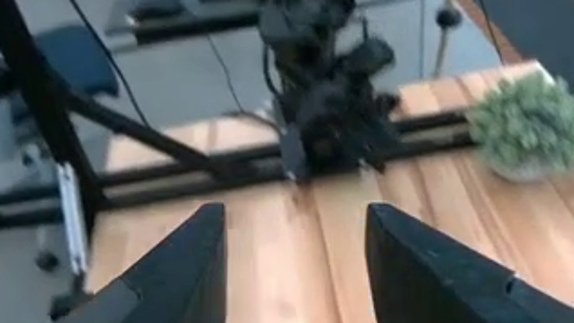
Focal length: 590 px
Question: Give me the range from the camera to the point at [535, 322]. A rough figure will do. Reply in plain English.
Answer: As far as I can tell, the point at [535, 322] is 7 cm from the camera.

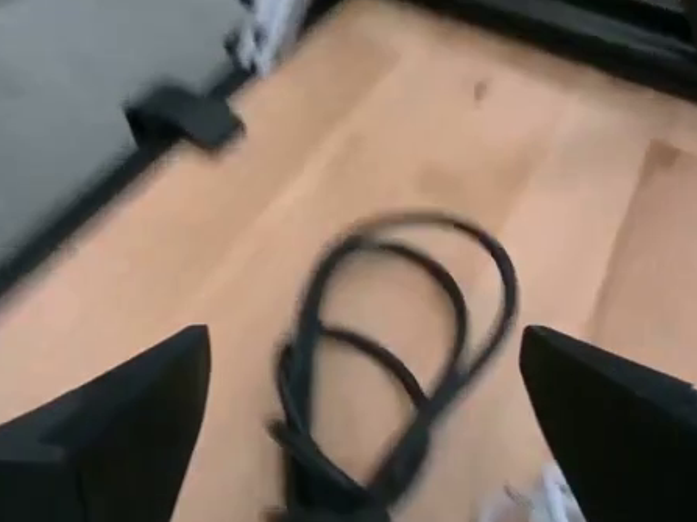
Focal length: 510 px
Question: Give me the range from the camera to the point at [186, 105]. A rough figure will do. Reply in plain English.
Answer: As far as I can tell, the point at [186, 105] is 26 cm from the camera.

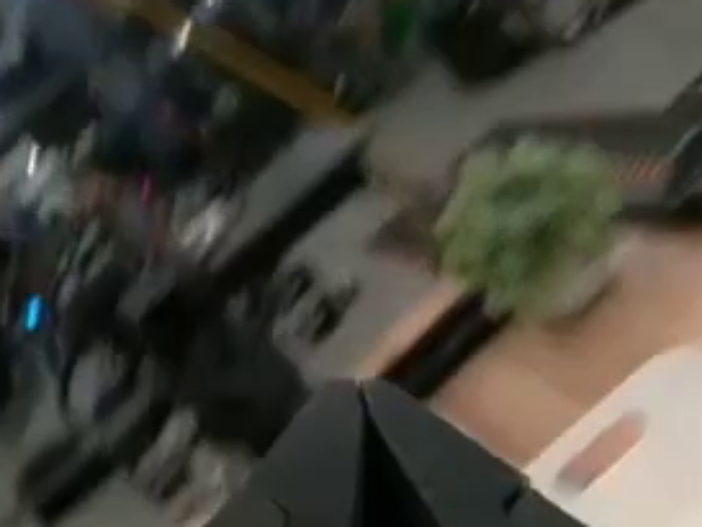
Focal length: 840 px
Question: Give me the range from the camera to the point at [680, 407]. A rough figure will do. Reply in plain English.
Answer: As far as I can tell, the point at [680, 407] is 41 cm from the camera.

